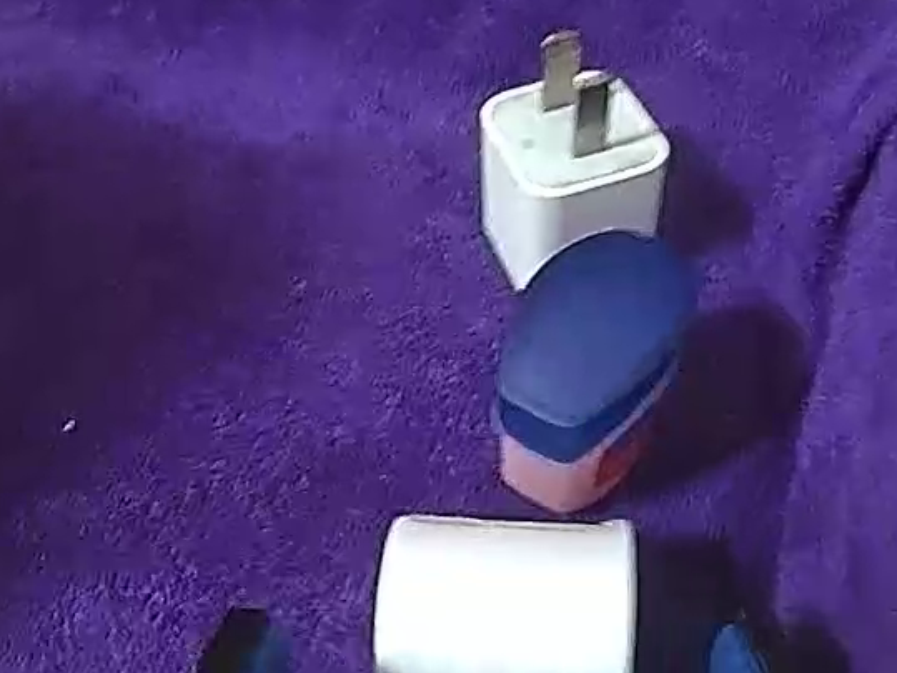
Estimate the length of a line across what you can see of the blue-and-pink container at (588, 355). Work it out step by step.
Physical size ≈ 2.3 cm
Opposite edges: (503, 344), (664, 393)
Size in the image = √((664 − 503)² + (393 − 344)²) = 168 px
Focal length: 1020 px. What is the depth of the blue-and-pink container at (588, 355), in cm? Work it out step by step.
Distance = focal length × physical size ÷ size in the image = 1020 × 2.3 ÷ 168 = 14.0 cm
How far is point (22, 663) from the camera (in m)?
0.143
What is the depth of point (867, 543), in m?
0.125
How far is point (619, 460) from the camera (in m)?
0.149
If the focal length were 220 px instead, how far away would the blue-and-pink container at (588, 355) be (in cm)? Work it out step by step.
Distance = focal length × physical size ÷ size in the image = 220 × 2.3 ÷ 168 = 3.0 cm
